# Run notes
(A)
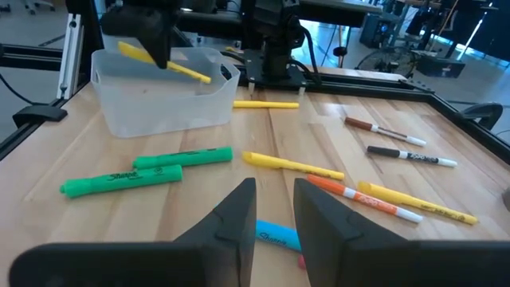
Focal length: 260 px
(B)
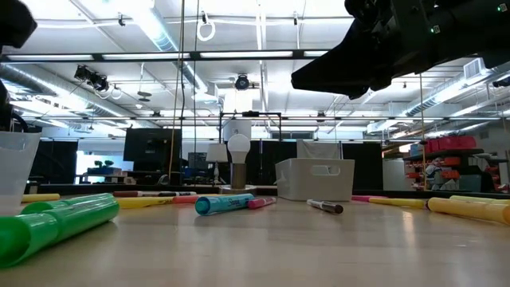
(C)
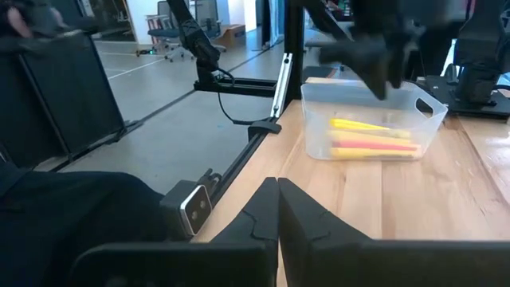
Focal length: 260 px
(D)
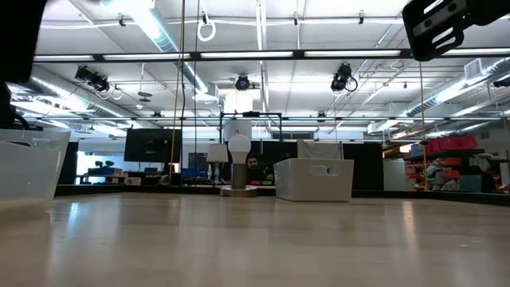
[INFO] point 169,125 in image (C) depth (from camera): 238.5 cm
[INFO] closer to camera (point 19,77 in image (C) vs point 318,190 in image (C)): Point 318,190 in image (C)
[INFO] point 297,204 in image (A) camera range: 10.0 cm
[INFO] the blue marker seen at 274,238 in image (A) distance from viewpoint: 24.3 cm
